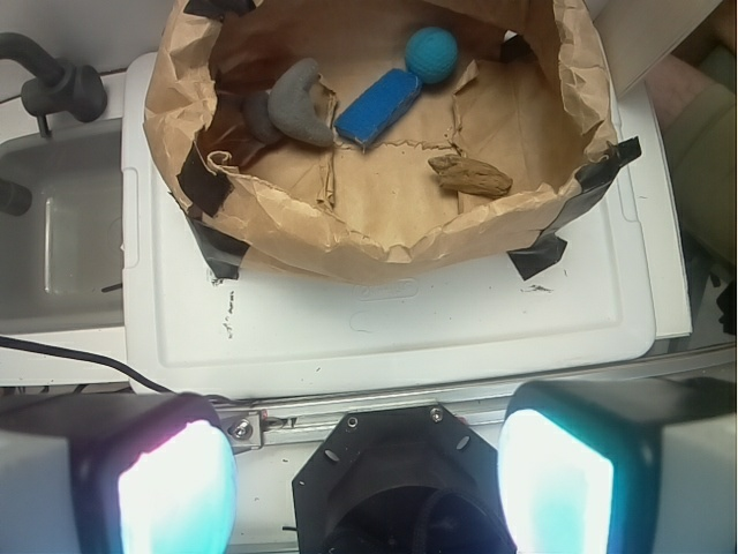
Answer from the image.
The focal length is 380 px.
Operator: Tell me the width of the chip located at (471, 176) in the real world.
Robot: ~0.026 m.
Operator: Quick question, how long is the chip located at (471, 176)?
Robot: ~0.062 m.
